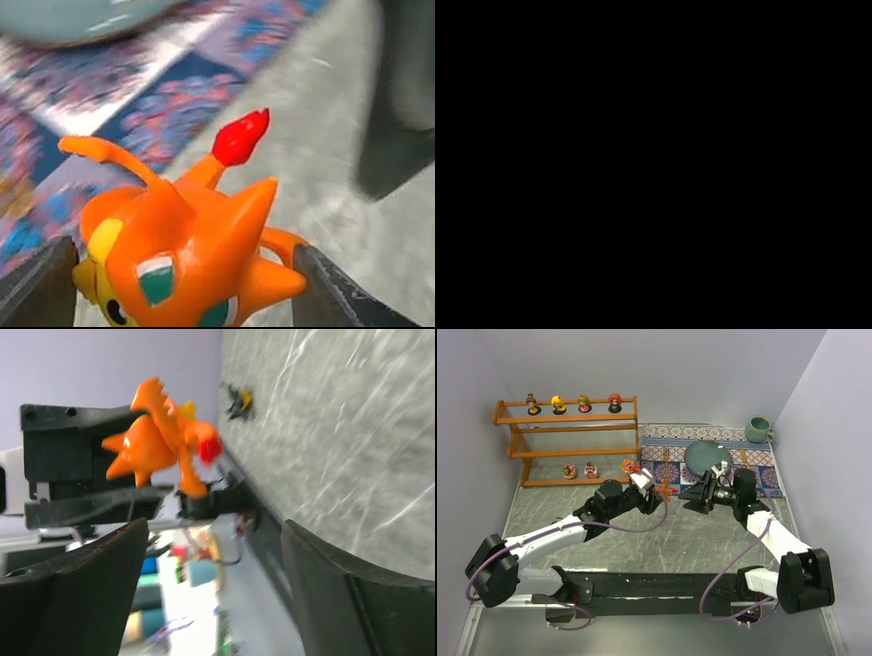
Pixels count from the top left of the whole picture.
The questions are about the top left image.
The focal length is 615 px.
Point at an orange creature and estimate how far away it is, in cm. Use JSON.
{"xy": [182, 268], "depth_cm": 13.1}
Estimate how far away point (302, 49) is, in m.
0.47
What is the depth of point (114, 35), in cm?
43.8
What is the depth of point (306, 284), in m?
0.13
